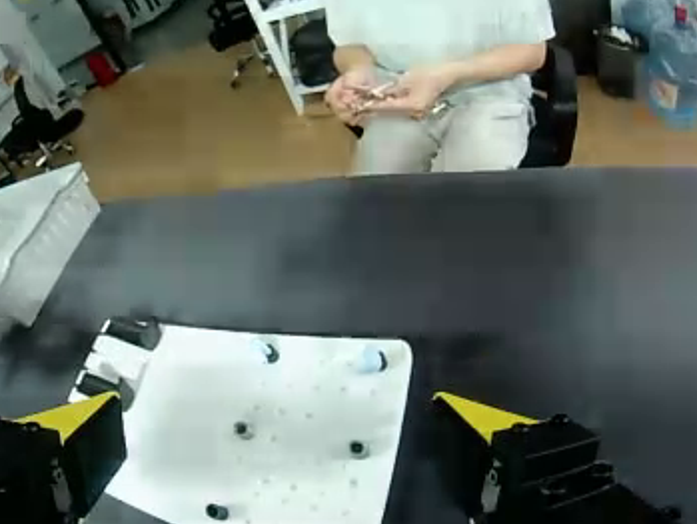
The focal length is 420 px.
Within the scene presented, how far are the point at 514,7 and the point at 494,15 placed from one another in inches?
1.75

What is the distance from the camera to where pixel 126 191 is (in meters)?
2.130

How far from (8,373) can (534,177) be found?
0.616 metres

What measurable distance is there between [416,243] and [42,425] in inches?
11.97

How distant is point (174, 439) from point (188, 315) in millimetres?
122

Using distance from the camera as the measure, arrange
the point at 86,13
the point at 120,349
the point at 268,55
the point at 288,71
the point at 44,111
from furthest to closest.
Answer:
the point at 86,13 > the point at 44,111 > the point at 268,55 > the point at 288,71 > the point at 120,349

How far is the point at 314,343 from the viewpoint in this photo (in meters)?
0.303

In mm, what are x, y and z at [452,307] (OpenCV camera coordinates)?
(75, 32, 299)

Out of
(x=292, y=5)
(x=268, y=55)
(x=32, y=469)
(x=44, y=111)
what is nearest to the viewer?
(x=32, y=469)

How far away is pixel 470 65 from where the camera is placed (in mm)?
678

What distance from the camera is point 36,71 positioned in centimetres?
355.5

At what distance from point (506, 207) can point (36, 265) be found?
53.8cm

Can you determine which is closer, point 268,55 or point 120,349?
point 120,349

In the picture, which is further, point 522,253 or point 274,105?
point 274,105

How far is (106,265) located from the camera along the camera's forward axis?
45.1 cm

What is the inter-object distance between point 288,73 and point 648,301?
1986 mm

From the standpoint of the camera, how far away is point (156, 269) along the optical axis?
1.373ft

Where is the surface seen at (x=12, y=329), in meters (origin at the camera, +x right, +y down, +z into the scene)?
(-0.443, 0.094, 0.430)

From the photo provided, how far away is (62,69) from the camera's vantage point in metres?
3.864

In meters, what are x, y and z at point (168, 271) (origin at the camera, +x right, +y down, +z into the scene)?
(-0.185, 0.010, 0.411)

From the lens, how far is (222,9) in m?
2.502

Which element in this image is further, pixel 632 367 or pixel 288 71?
pixel 288 71

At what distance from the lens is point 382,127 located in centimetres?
85.6
